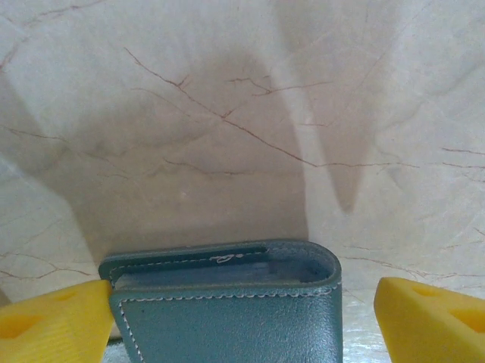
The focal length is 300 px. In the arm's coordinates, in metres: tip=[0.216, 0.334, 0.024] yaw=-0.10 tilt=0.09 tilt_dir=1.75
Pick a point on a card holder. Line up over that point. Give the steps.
Card holder: at (258, 300)
Where the gripper would land: (243, 294)
Gap right in the image ≈ 0.005 m
Gap up in the image ≈ 0.004 m
Image right, in the arm's axes = (cos(yaw), sin(yaw)) = (cos(-0.10), sin(-0.10)) = (0.995, -0.100)
Image up, in the arm's axes = (-sin(yaw), cos(yaw)) = (0.100, 0.995)
Move = gap right × image right + gap up × image up = 0.005 × (0.995, -0.100) + 0.004 × (0.100, 0.995) = (0.005, 0.003) m
Goal = tip + move = (0.216, 0.334) + (0.005, 0.003) = (0.221, 0.337) m
Distance to move = √(0.005² + 0.003²) = 0.006 m
Lined up before moving (within 0.02 m)? 0.006 < 0.02, so yes
